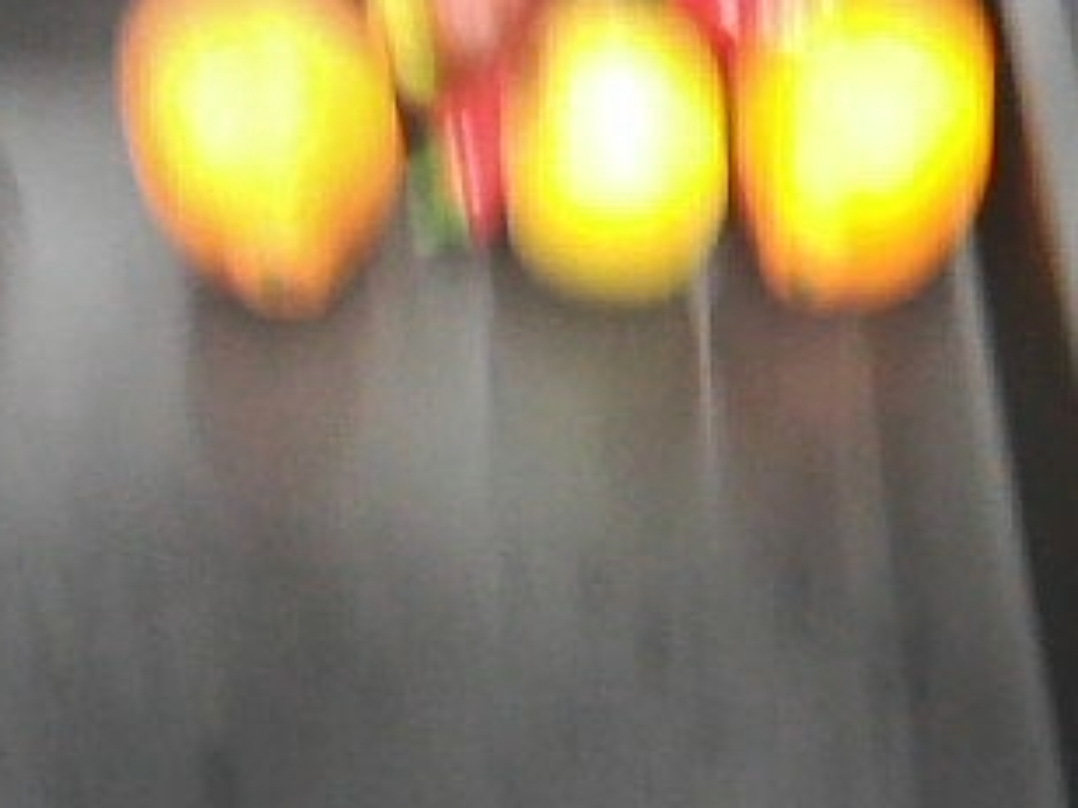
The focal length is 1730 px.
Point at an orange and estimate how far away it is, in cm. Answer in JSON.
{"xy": [253, 78], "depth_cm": 57.3}
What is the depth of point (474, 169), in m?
0.636
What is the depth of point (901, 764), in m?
0.528
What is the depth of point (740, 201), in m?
0.654
